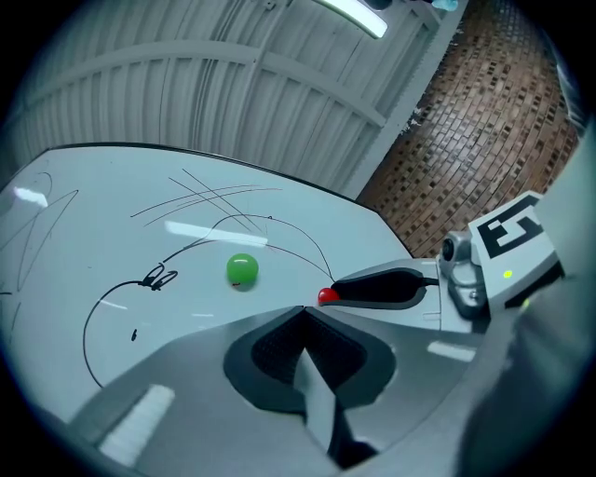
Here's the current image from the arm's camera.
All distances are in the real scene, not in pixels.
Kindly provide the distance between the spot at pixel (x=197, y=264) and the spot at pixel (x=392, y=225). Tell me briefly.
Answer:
~1315 mm
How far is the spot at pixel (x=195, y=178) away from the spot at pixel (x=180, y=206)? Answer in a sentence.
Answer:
My estimate is 73 mm.
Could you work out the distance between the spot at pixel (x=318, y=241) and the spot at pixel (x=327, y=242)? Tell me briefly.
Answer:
About 19 mm apart.
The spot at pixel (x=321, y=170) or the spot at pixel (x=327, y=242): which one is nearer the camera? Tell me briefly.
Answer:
The spot at pixel (x=327, y=242), it seems.
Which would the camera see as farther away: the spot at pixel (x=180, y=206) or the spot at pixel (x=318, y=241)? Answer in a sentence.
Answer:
The spot at pixel (x=318, y=241) is more distant.
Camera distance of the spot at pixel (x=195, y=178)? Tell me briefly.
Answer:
Around 180 mm.
